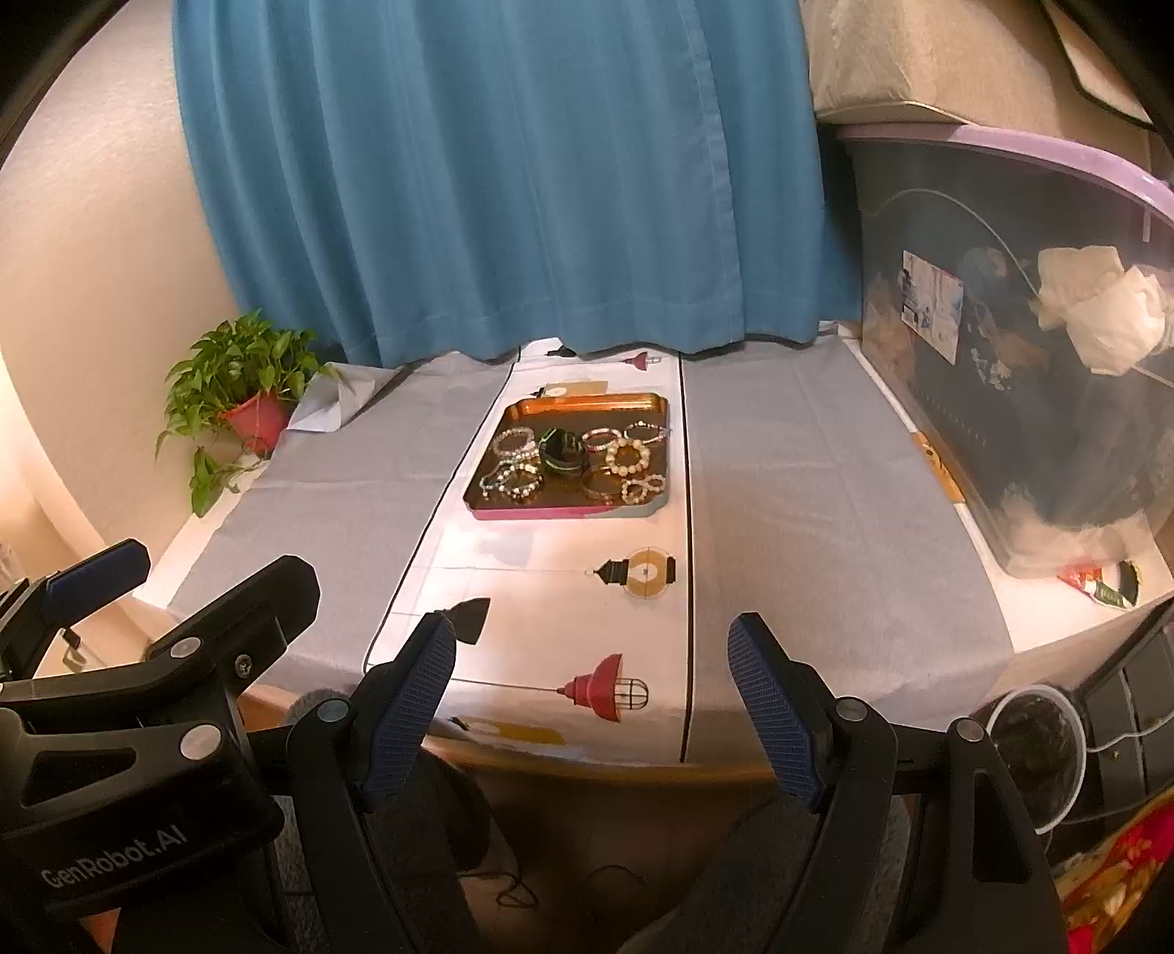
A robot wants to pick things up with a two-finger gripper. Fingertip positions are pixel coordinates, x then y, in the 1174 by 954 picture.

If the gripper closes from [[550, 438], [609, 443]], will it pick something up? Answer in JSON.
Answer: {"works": false, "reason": "slips"}

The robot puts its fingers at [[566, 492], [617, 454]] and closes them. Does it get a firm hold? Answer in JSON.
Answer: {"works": false, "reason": "misses"}

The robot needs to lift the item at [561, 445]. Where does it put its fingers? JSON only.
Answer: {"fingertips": [[536, 467], [595, 453]]}

